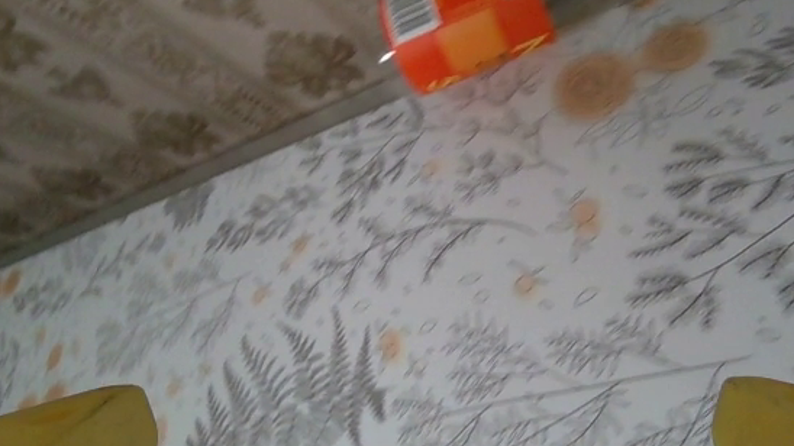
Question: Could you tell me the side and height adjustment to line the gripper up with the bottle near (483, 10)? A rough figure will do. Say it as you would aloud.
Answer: Right: three centimetres; up: four centimetres

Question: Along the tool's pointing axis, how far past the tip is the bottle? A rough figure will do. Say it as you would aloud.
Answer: Twenty-one centimetres

